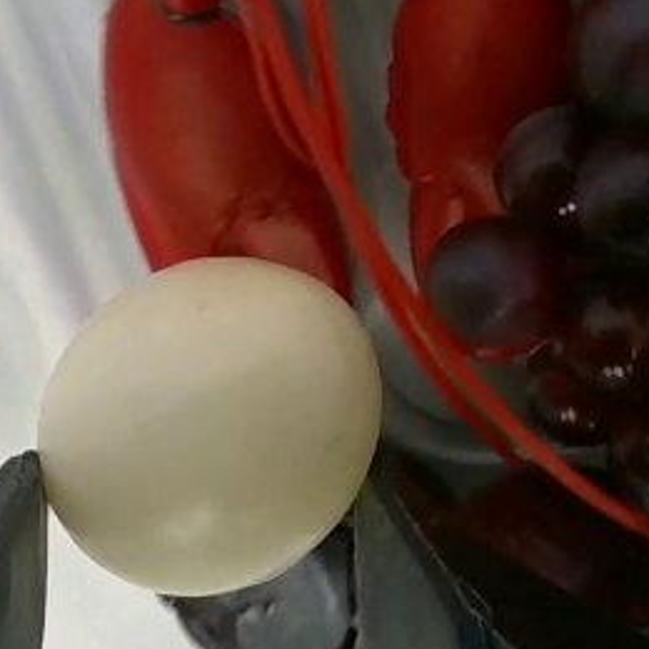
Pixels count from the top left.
To group a napkin with the red lobster, which side of the photo, left or right, should it be placed on? left
Suppose the image is a map with north at the bottom. Is the white egg at (210, 408) north of the red lobster? yes
